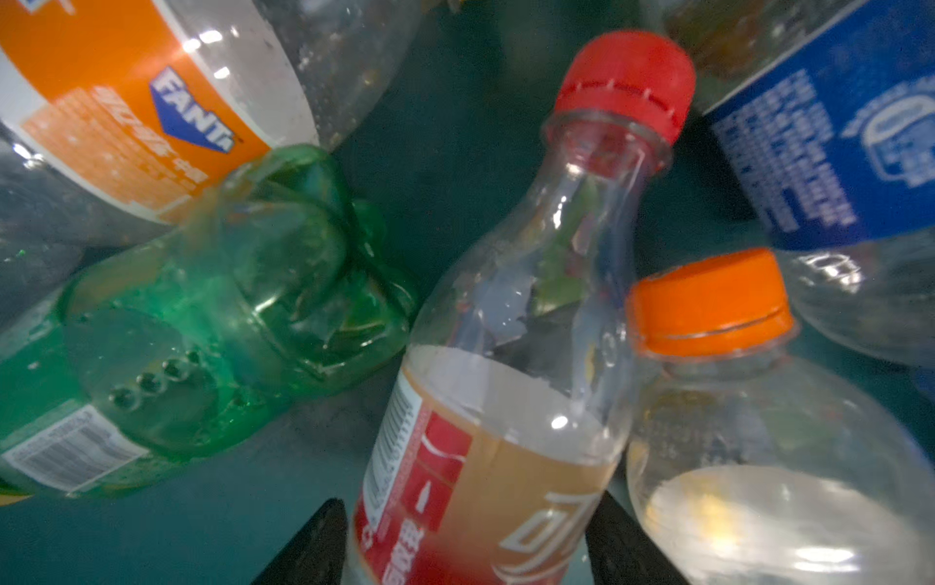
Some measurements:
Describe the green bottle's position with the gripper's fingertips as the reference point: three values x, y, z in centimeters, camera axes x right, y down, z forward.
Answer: (-4.4, -5.2, -2.3)
